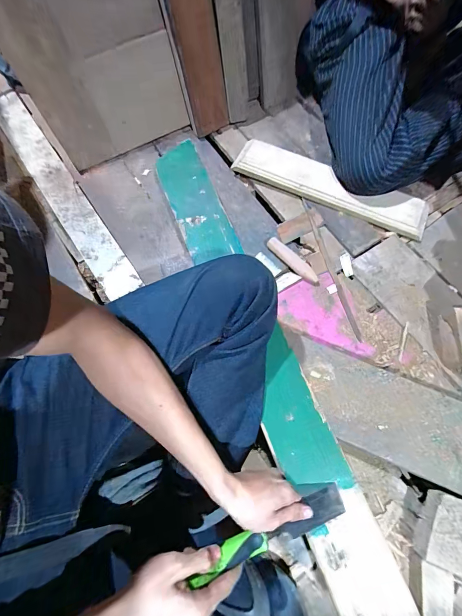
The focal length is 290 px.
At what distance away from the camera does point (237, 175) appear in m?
0.78

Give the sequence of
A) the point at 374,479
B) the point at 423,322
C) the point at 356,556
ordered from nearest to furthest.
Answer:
the point at 356,556 → the point at 374,479 → the point at 423,322

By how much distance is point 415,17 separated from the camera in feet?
1.81

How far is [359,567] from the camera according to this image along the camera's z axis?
40.0 cm

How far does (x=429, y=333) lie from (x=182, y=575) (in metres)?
0.63

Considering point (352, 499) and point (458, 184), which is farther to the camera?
point (458, 184)

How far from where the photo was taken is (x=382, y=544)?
0.41 m

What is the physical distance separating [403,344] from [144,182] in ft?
2.49

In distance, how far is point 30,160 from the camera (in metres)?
0.84

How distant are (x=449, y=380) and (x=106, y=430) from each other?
65.9cm

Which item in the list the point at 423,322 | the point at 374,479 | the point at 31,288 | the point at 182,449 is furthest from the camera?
the point at 423,322

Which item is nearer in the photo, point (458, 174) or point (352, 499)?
point (352, 499)

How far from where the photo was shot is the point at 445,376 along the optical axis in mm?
612

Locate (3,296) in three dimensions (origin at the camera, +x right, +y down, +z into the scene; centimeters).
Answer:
(-16.1, -0.8, 20.7)

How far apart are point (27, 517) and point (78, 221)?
0.64 metres

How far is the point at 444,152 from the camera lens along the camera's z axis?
700mm

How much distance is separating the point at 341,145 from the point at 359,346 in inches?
19.17

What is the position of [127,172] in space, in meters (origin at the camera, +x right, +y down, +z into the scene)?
(-0.288, -0.379, 0.813)

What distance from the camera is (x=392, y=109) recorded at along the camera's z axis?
63.0 centimetres

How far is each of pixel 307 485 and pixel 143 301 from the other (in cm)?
35.5

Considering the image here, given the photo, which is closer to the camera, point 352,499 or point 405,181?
point 352,499

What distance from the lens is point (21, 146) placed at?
33.37 inches

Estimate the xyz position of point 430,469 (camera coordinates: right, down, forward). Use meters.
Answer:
(0.329, 0.266, 0.482)
